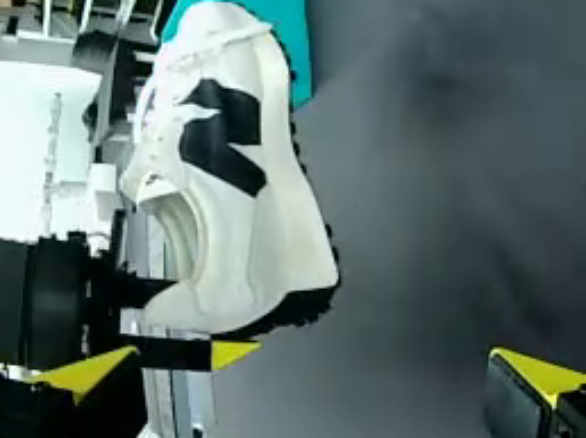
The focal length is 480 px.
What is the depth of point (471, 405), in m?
0.377
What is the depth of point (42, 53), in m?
4.501
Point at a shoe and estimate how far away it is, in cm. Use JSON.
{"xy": [214, 169], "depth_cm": 30.4}
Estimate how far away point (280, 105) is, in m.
0.344
